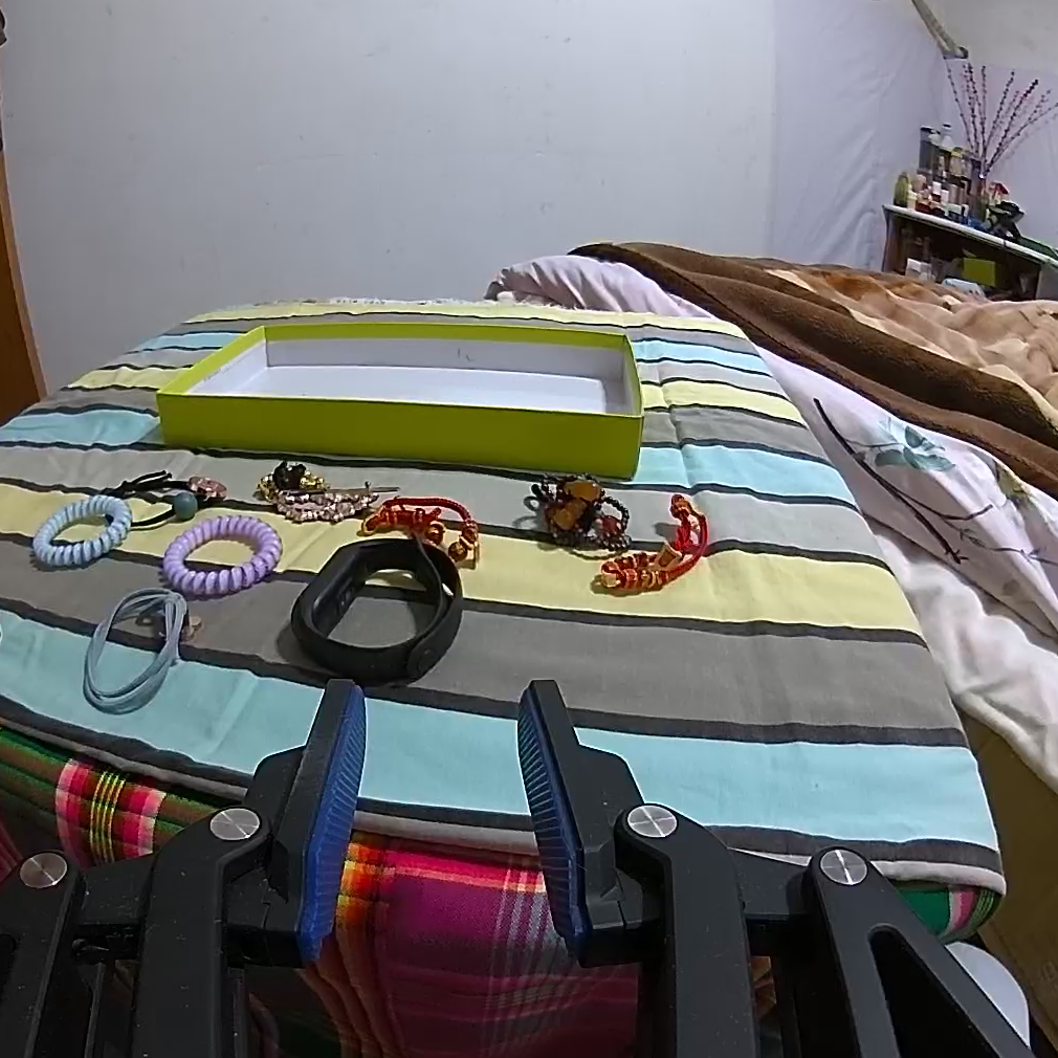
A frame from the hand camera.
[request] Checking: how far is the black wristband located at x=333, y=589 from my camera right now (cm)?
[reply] 22.9
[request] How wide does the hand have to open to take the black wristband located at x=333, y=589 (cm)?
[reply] 5.9
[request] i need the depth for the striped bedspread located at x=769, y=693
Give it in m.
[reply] 0.193
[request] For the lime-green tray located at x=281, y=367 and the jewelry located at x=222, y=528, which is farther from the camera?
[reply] lime-green tray
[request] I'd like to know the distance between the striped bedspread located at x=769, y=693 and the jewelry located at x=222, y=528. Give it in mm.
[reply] 235
